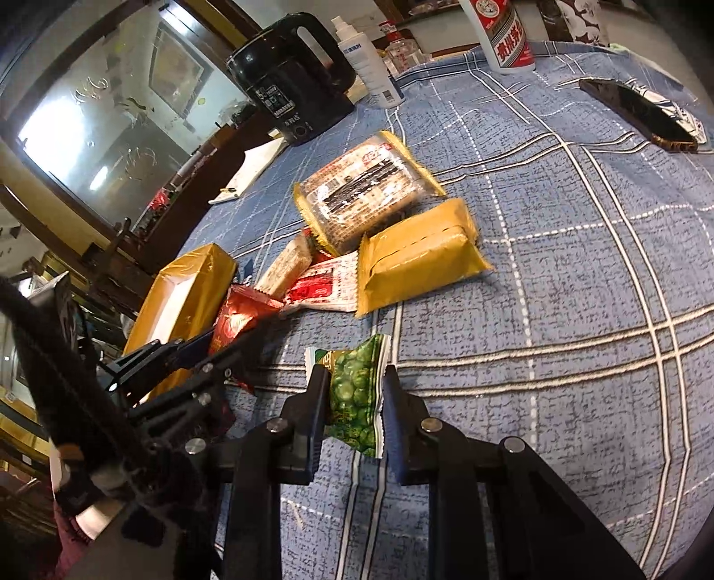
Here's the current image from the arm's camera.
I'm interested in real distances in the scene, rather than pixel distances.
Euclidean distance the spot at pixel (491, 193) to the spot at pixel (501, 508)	18 cm
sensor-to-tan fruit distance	tan fruit not visible
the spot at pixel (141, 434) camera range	9 cm
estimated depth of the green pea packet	11 cm
